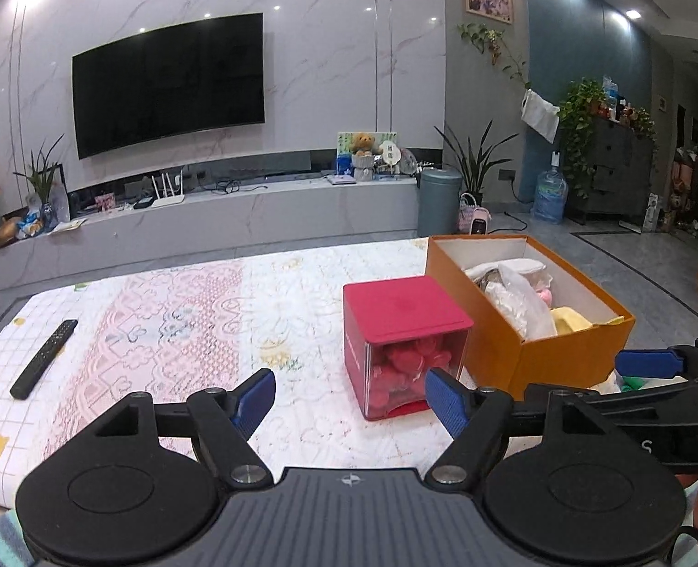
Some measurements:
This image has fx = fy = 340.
Seen from the camera, point 350,51 lies at a depth of six feet.
From where the picture was taken, point 117,146 is about five feet away.
Between point 454,285 and point 73,161, the one lying at greater depth is point 73,161.
Depth comparison of point 627,329 and point 388,124: the farther is point 388,124.
